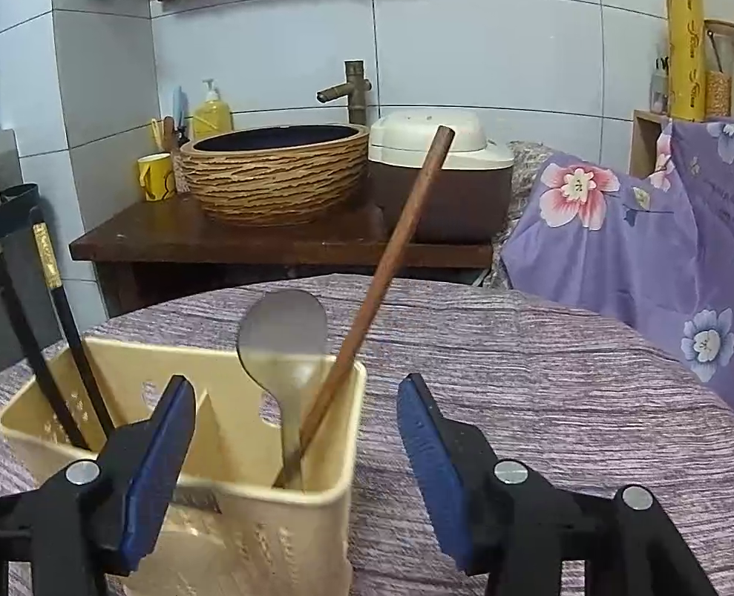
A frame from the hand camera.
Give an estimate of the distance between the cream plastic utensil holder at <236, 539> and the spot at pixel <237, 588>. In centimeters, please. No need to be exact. 5
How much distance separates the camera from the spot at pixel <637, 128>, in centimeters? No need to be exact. 100
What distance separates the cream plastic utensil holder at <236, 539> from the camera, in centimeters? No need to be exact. 14
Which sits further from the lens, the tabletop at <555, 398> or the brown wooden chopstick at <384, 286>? tabletop
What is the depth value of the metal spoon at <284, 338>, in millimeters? 168
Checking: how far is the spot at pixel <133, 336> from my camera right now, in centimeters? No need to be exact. 47
